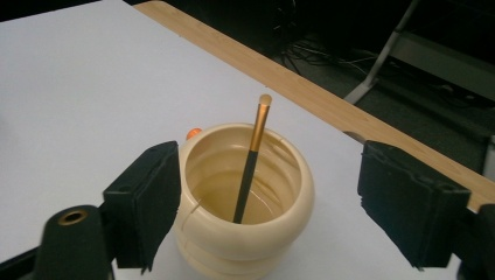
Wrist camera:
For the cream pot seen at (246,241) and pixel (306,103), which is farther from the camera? pixel (306,103)
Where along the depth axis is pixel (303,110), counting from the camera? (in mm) 371 mm
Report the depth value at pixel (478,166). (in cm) 131.3 cm
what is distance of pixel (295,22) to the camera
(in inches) 70.0 in
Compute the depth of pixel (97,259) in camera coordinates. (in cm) 4.6 cm
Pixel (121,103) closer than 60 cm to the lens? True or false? true
